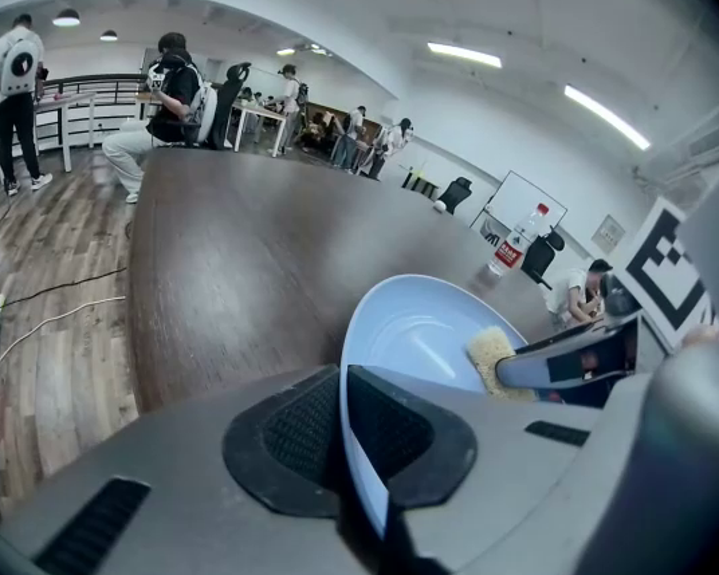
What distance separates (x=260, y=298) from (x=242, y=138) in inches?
183.50

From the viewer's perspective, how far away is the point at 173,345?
88 millimetres

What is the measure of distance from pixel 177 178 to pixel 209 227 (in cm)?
13.4

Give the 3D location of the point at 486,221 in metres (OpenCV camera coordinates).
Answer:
(2.036, -1.002, 2.878)

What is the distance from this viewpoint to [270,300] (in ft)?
0.479

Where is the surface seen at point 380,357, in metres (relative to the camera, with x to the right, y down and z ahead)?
(0.016, 0.053, 0.152)

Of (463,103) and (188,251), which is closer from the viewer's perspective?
(188,251)

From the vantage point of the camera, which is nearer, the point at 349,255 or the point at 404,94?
the point at 349,255

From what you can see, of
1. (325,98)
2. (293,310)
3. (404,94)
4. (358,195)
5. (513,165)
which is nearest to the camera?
(293,310)

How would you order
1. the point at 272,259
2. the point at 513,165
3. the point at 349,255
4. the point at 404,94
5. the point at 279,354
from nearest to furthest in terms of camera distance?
the point at 279,354 → the point at 272,259 → the point at 349,255 → the point at 513,165 → the point at 404,94

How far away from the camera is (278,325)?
13.6cm

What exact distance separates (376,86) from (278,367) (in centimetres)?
606.5

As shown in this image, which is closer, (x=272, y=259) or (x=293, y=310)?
(x=293, y=310)

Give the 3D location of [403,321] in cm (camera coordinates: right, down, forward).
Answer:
(3.8, 2.9, 17.6)

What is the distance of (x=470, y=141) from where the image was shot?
10.192 feet

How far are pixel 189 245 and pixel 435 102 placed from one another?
17.295ft

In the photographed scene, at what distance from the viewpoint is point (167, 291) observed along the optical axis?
0.104 m

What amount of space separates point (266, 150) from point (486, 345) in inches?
160.65

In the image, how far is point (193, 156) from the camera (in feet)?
0.829

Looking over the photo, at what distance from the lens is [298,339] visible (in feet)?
0.446

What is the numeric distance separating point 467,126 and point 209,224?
187.85 inches

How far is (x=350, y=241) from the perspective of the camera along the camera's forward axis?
273mm

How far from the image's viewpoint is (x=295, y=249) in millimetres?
205
